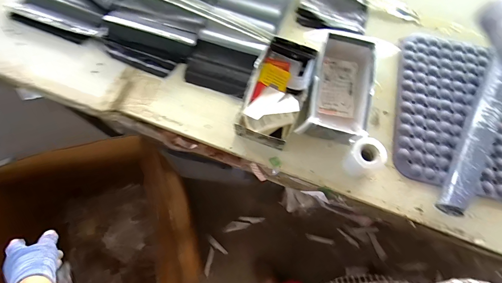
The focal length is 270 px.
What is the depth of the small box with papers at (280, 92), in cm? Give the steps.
Edge pixels: (292, 41), (259, 142)
Physical size: about 21.4 cm
Size in pixels = sqrt((292 - 259)^2 + (142 - 41)^2) = 106 px
Depth = focal length * physical size / size in pixels = 270 * 21.4 / 106 = 54.5 cm
